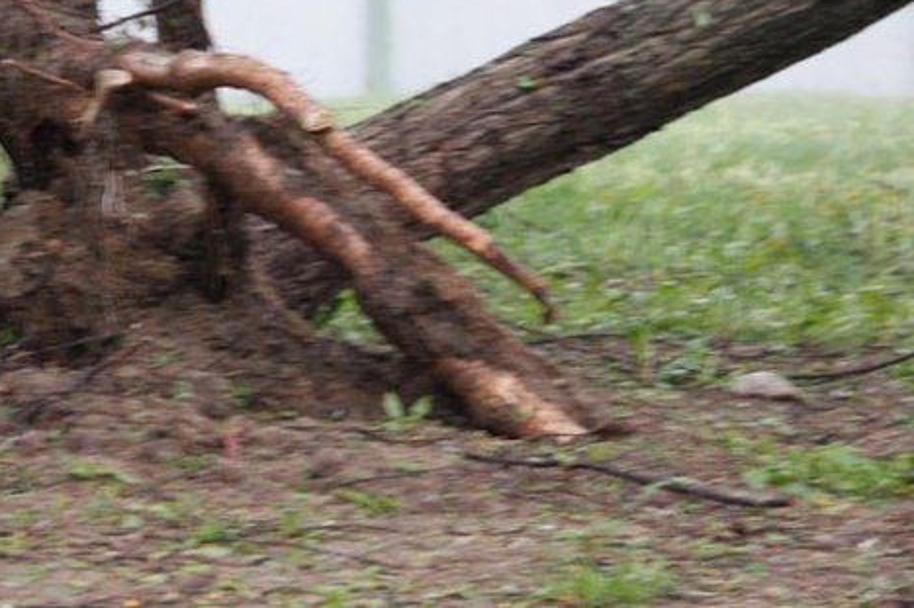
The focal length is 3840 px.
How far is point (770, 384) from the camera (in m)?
12.719
